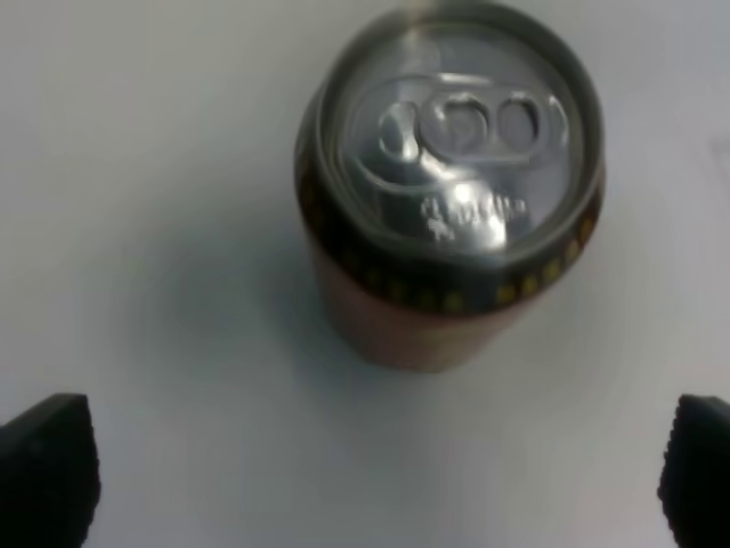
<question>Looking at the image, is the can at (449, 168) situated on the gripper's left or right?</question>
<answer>right</answer>
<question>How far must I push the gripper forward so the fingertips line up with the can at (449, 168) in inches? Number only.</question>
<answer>1</answer>
